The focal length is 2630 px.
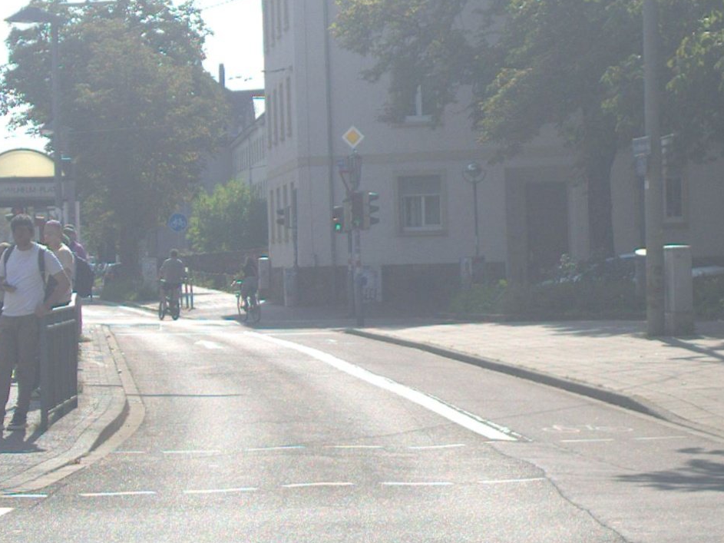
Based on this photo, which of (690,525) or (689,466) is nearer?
(690,525)

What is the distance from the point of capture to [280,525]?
14777 mm

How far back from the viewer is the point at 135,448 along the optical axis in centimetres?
2117

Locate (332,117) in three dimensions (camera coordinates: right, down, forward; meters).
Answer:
(-0.82, -4.28, 73.38)

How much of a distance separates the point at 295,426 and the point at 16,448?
160 inches

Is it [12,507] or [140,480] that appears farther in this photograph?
[140,480]

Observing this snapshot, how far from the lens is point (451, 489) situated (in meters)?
17.4

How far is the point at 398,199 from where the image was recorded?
239ft

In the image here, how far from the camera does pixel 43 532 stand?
14.7 m

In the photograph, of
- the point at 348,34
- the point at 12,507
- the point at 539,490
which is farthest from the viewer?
the point at 348,34

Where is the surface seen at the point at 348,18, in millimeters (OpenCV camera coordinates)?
(-357, -6991, 73269)

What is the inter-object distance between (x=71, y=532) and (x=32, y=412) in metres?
7.42

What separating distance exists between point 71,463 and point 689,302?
73.3 feet

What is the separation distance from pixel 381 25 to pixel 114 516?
172 feet

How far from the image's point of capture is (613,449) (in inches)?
839

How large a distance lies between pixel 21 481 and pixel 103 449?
3246 millimetres

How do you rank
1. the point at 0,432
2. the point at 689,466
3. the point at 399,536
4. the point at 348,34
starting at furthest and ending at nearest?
the point at 348,34
the point at 0,432
the point at 689,466
the point at 399,536

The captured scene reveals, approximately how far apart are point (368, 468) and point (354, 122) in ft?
179

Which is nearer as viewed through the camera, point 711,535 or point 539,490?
point 711,535

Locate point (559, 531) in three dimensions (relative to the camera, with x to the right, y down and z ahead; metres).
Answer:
(1.07, 1.40, 14.34)

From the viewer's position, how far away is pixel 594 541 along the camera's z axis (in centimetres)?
1394

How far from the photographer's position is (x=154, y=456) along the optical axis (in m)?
20.3

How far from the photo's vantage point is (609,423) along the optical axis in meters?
24.0
